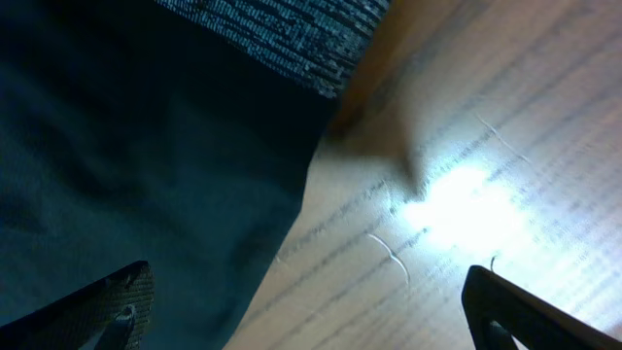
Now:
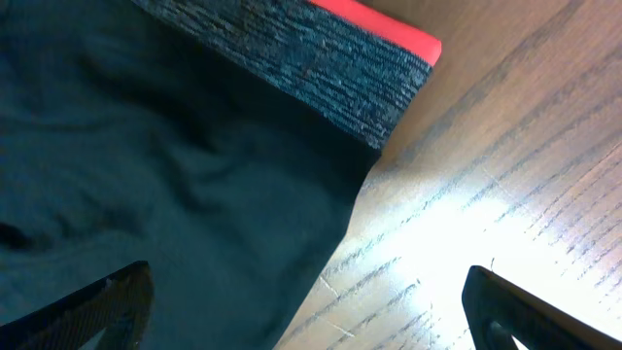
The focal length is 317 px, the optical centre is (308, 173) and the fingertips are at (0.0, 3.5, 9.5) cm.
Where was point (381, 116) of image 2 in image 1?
[335, 47]
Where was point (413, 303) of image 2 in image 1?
[388, 278]
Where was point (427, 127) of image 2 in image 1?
[403, 60]
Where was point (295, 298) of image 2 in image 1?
[249, 285]
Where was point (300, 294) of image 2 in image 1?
[254, 279]
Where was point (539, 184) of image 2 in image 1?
[549, 130]
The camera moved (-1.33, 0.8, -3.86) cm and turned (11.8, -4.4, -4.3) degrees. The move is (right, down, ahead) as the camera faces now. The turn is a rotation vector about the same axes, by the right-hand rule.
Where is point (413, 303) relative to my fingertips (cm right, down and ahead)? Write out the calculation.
In image 1: (388, 278)
Lens distortion: small
With the camera's turn undone = (388, 278) rotated by (-11.8, 4.4, 4.3) degrees = (412, 368)
Disparity in y = 368 - 303 = 65 px
Pixels from centre = 368 - 173 = 195 px
Depth = (focal length * move down - pixels from centre * move ahead) / disparity = (317 * 0.8 - 195 * (-3.86)) / 65 = (253.6 - (-752.7)) / 65 = 1006.3 / 65 = 15.5 cm
Right of the camera = (x - centre x) * depth / focal length = (413 - 308) * 15.5 / 317 = 5.1 cm
Down from the camera = (y - centre y) * depth / focal length = (303 - 173) * 15.5 / 317 = 6.4 cm
Offset = (right, down, depth) - fingertips = (5.1, 6.4, 15.5) - (0.0, 3.5, 9.5) = (5.1, 2.9, 6.0) cm
Would closing now pinch that exact spot? no
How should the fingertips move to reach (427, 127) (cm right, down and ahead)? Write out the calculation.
In image 1: (403, 60)
Lens distortion: small
With the camera's turn undone = (403, 60) rotated by (-11.8, 4.4, 4.3) degrees = (431, 135)
Disparity in y = 135 - 127 = 8 px, too small to triangulate
Estimated depth ≈ 13.7 cm
Right of the camera = (x - centre x) * depth / focal length = (427 - 308) * 13.7 / 317 = 5.1 cm
Down from the camera = (y - centre y) * depth / focal length = (127 - 173) * 13.7 / 317 = -2.0 cm
Offset = (right, down, depth) - fingertips = (5.1, -2.0, 13.7) - (0.0, 3.5, 9.5) = (5.1, -5.5, 4.2) cm
Would closing now pinch that exact spot? no
